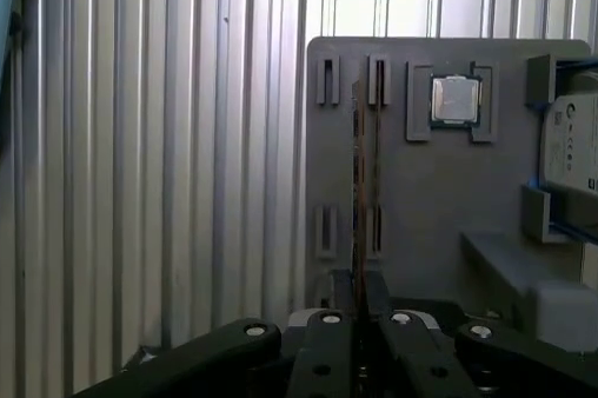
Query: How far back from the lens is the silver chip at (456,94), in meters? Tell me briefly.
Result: Measured from the camera, the silver chip at (456,94) is 0.327 meters away.
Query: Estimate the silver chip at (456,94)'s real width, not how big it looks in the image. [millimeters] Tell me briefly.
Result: In reality, the silver chip at (456,94) is 32 millimeters wide.
